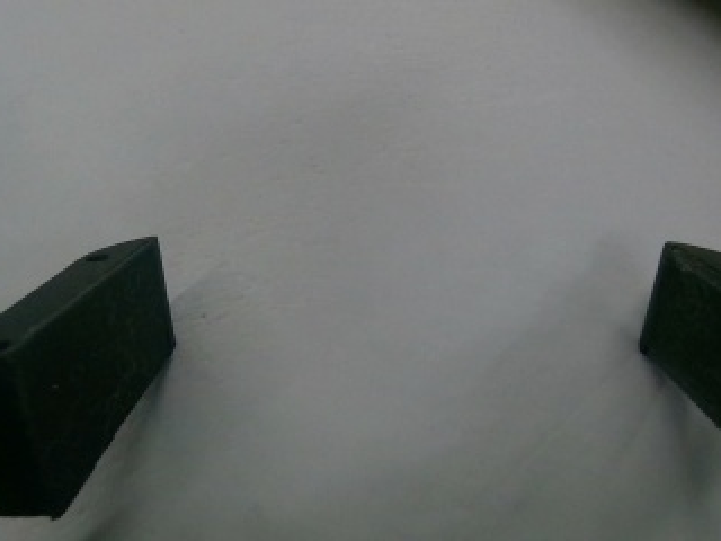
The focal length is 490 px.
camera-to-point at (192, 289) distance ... 10 cm
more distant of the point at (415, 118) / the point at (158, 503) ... the point at (415, 118)
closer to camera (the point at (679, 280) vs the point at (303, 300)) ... the point at (679, 280)
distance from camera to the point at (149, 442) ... 9 cm
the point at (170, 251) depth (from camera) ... 11 cm
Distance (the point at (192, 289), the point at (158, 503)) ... 4 cm
